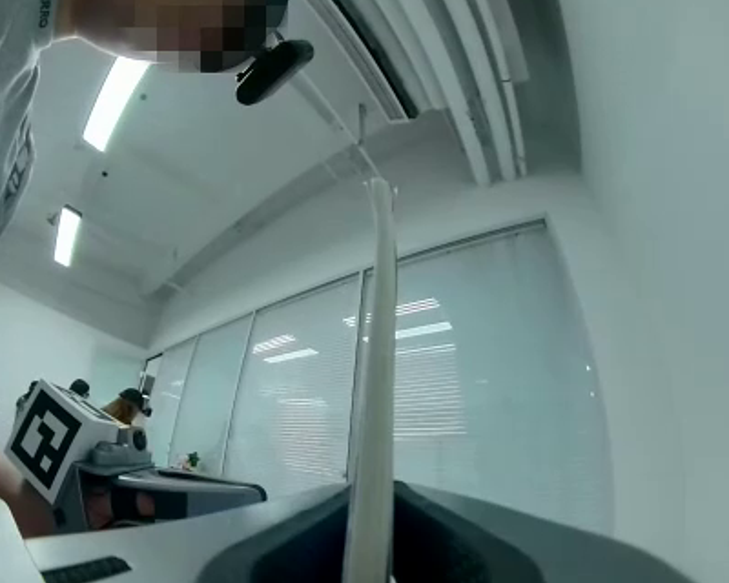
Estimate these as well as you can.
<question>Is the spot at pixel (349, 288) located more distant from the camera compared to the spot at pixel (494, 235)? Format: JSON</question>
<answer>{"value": true}</answer>
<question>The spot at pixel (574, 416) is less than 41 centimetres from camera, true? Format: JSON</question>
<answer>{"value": false}</answer>
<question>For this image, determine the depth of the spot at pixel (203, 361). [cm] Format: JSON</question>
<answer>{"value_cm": 236}</answer>
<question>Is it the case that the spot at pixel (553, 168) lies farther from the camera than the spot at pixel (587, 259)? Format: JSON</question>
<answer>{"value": true}</answer>
